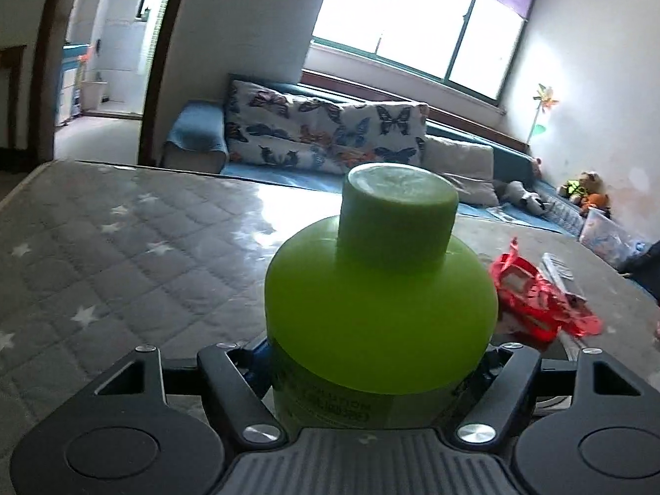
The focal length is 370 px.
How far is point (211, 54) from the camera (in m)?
1.67
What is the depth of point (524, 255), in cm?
66.5
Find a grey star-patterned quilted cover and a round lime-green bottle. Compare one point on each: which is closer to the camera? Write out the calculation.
Grey star-patterned quilted cover: pixel (94, 262), depth ≈ 27.1 cm
Round lime-green bottle: pixel (382, 306), depth ≈ 8.5 cm
Comparison: 8.5 < 27.1
Closer to the camera: round lime-green bottle
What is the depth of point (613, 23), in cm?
210.9
